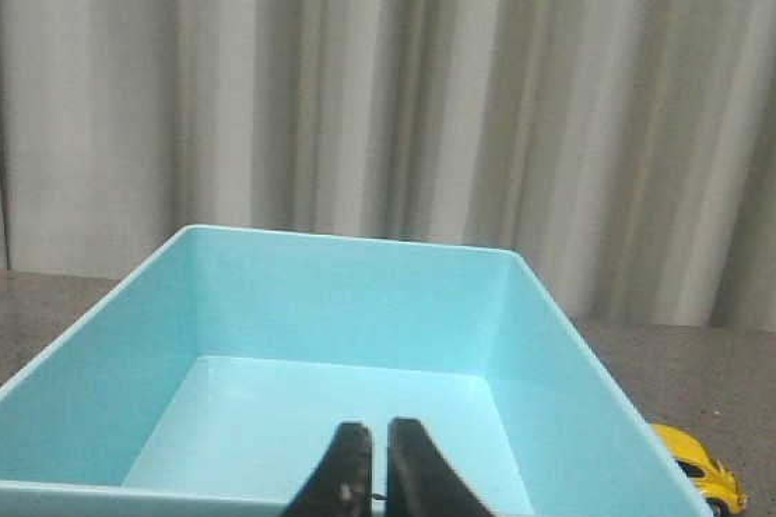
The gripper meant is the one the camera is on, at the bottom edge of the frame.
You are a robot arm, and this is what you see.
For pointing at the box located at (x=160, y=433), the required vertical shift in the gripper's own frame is down.
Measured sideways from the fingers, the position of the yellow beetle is 192 millimeters right.
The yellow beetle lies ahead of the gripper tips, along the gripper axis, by 229 millimeters.
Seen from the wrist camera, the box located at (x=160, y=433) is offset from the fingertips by 126 millimeters left.
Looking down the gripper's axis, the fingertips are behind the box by 266 millimeters.
